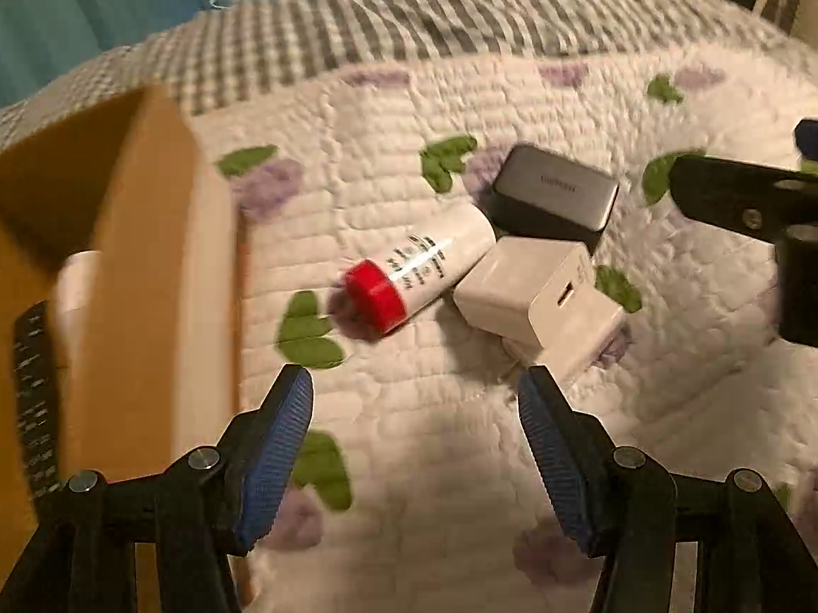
What is the real-world size of the white bottle at pixel (408, 275) at its longest? Tell me briefly. close to 0.080 metres
Exceeds 0.018 metres in width: the white bottle at pixel (408, 275)? yes
Depth reading at the white bottle at pixel (408, 275)? Tell me briefly. 0.203 metres from the camera.
